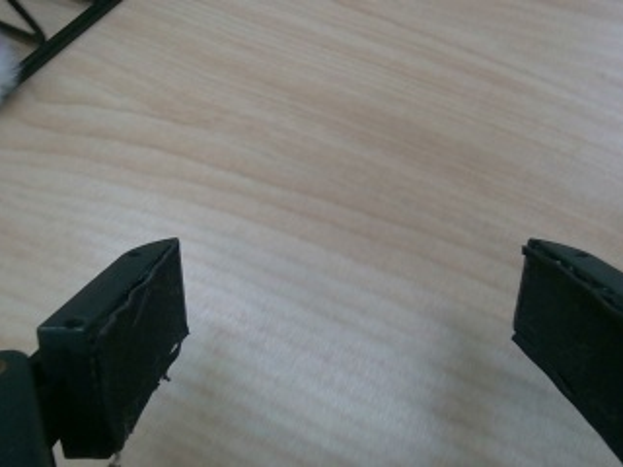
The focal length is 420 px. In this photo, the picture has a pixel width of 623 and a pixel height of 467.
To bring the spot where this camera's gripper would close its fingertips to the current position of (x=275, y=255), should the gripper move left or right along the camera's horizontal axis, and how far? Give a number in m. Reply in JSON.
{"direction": "left", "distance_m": 0.020}

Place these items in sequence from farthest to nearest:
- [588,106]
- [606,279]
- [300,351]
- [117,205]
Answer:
1. [588,106]
2. [117,205]
3. [300,351]
4. [606,279]

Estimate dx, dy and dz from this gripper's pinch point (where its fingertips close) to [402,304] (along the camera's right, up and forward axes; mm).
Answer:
(16, -14, 7)

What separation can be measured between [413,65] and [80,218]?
133 mm

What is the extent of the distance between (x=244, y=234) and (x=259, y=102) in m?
0.06

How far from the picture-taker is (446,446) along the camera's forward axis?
0.335 feet

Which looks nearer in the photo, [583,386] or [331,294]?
[583,386]

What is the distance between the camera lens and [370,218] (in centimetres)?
13.3

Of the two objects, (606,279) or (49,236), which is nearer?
(606,279)

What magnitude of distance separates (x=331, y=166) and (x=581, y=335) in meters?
0.09

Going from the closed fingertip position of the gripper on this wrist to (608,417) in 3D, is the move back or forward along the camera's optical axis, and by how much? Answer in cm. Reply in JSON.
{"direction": "back", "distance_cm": 4.4}

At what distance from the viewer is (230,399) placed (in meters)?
0.11

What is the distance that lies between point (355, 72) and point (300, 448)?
5.20 inches

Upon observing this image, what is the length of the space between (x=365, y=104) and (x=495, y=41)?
0.220 ft

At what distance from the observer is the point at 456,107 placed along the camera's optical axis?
0.16 meters

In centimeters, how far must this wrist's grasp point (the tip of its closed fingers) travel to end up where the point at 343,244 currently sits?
1.7

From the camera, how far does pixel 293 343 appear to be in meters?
0.11

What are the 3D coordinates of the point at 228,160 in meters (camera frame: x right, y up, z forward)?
(-0.028, 0.025, 0.144)

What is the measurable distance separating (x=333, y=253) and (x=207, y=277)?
0.124 ft

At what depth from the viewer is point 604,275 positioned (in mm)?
72

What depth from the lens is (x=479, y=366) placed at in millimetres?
112

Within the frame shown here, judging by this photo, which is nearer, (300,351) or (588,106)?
(300,351)

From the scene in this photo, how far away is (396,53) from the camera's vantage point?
0.17 m

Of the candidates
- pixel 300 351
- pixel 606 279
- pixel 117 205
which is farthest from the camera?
pixel 117 205

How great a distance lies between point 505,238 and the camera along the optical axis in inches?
5.13

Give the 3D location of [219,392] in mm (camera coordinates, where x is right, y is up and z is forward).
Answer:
(-24, -40, 108)

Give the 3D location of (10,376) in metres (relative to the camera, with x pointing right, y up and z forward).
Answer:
(-0.041, -0.019, 0.057)
